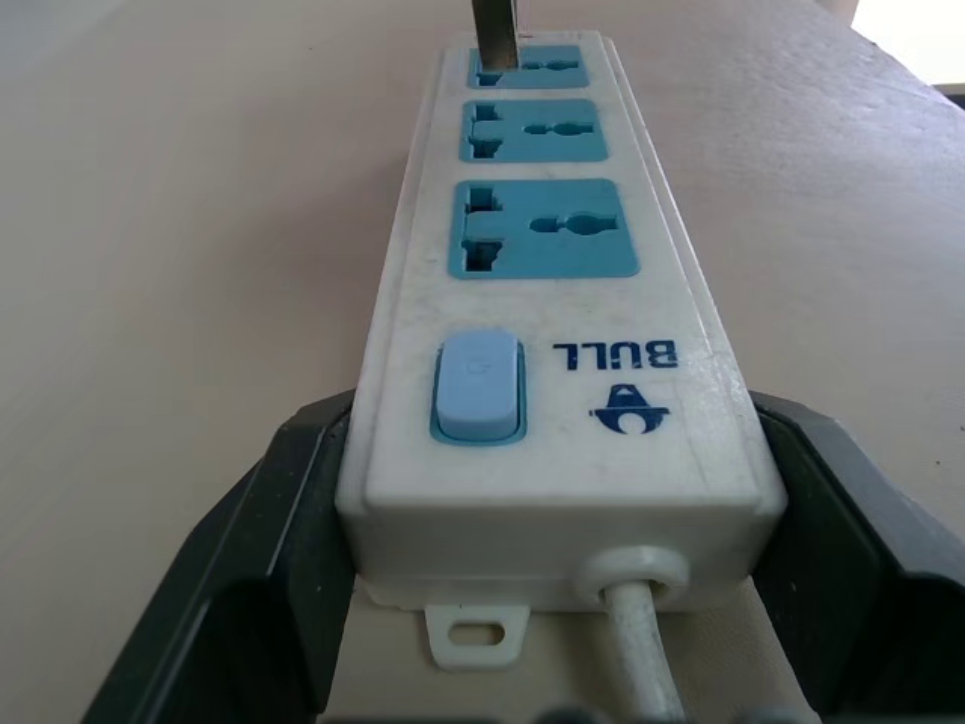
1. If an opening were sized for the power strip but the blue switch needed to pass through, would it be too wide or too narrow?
Too wide.
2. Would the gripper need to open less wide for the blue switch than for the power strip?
Yes.
